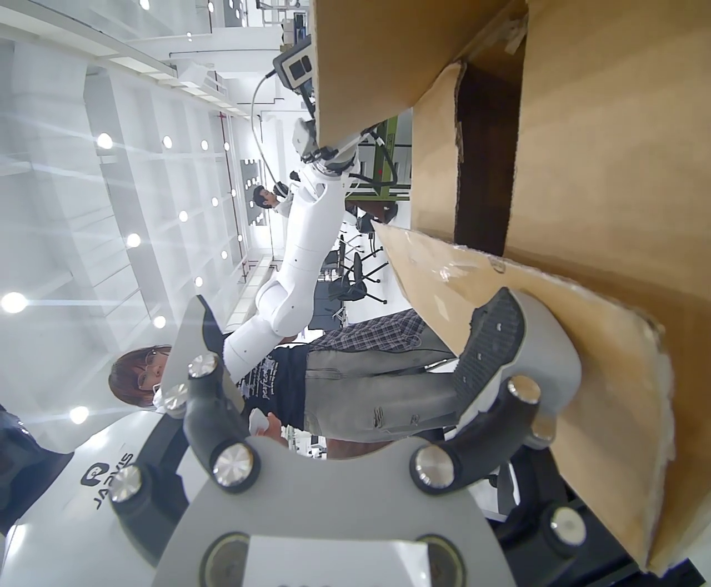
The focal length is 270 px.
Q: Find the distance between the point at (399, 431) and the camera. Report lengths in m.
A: 0.79 m.
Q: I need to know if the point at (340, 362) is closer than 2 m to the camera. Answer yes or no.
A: Yes.
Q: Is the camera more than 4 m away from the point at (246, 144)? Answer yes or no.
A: Yes.
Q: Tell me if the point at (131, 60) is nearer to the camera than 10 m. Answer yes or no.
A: Yes.
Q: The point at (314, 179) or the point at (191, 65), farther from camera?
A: The point at (191, 65).
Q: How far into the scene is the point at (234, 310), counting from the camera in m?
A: 7.68 m.
